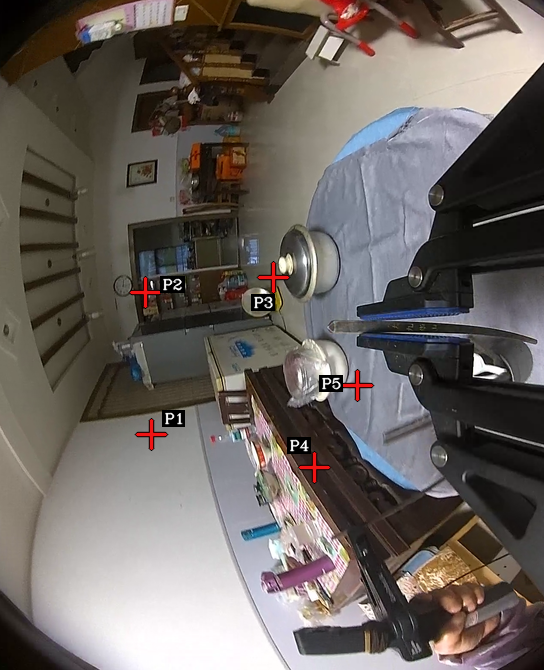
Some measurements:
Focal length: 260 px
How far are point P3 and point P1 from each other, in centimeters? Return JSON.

{"estimate_cm": 220.3}

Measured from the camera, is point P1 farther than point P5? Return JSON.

{"estimate": true}

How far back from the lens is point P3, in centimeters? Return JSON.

{"estimate_cm": 306.9}

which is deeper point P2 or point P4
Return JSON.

{"estimate": "point P2"}

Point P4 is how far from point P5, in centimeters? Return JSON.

{"estimate_cm": 26.3}

